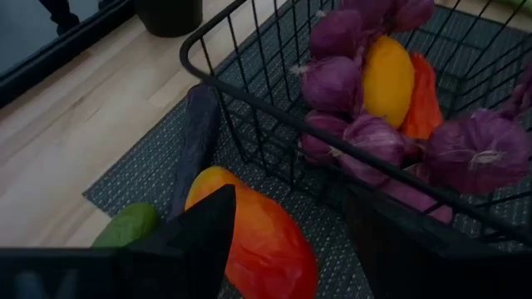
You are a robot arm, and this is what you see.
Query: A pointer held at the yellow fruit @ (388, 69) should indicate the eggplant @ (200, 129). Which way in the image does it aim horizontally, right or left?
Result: left
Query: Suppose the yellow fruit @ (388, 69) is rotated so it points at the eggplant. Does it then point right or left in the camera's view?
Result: left
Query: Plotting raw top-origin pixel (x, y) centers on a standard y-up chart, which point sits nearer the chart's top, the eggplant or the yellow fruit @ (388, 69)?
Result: the eggplant
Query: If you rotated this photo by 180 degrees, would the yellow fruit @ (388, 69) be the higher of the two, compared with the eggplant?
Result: no
